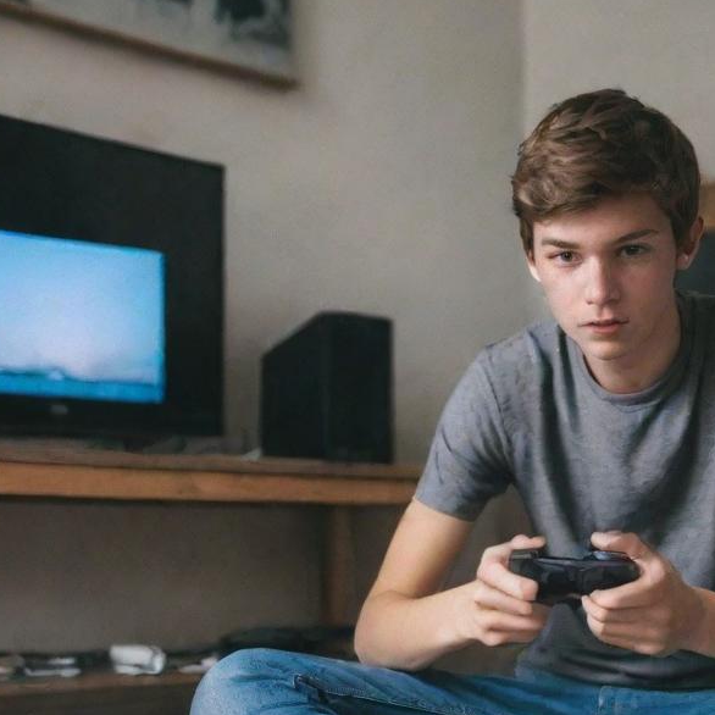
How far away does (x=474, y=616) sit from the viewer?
1.12 m

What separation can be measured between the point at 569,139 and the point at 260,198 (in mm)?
1626

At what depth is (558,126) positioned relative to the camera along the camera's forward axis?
1.26m

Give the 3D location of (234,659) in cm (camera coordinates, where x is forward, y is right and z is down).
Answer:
(129, -13, 31)

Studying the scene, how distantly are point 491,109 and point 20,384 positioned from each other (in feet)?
5.33

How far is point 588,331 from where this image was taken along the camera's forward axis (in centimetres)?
121

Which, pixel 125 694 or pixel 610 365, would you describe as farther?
pixel 125 694

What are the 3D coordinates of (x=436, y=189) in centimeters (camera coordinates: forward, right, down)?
(316, 20, -42)

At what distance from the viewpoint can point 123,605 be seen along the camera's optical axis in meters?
2.46

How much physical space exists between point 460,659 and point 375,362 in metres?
0.92

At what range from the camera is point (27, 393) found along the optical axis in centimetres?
219

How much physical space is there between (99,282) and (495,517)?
130cm

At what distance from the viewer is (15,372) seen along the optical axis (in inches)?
85.6

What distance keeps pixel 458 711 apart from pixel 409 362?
1809 mm

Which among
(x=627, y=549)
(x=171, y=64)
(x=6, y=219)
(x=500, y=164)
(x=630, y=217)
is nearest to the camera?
(x=627, y=549)

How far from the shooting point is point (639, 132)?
4.08ft

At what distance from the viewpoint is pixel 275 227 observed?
9.23 ft

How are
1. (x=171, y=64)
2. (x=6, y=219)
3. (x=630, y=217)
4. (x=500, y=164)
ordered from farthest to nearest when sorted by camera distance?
(x=500, y=164)
(x=171, y=64)
(x=6, y=219)
(x=630, y=217)

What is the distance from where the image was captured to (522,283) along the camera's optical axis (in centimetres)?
336

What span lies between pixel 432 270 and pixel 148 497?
1312mm

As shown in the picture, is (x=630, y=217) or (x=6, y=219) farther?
(x=6, y=219)

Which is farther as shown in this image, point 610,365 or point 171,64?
point 171,64

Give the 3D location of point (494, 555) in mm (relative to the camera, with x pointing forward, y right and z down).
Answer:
(1069, 118, 171)
